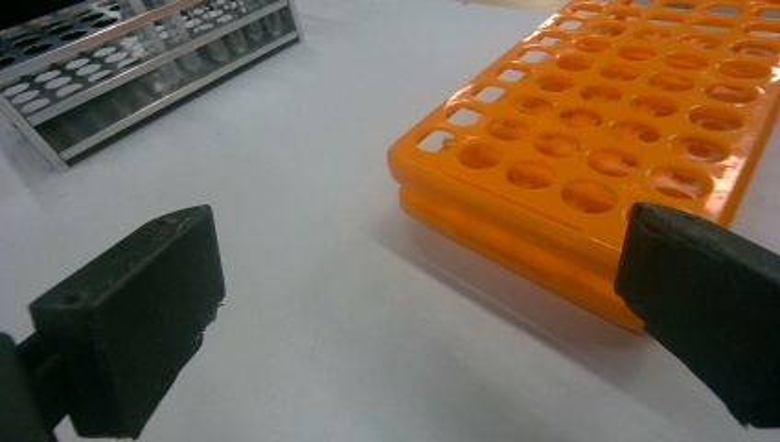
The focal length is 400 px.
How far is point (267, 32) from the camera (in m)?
0.380
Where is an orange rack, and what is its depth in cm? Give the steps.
Pixel: (626, 118)
Opposite edges: (498, 59), (746, 188)
Span in the image = √((746 - 498)² + (188 - 59)²) = 280 px
Real span ≈ 12.8 cm
Depth = focal length · real span / span in the image = 400 · 12.8 / 280 = 18.3 cm
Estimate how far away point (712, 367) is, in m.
0.066
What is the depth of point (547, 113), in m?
0.179
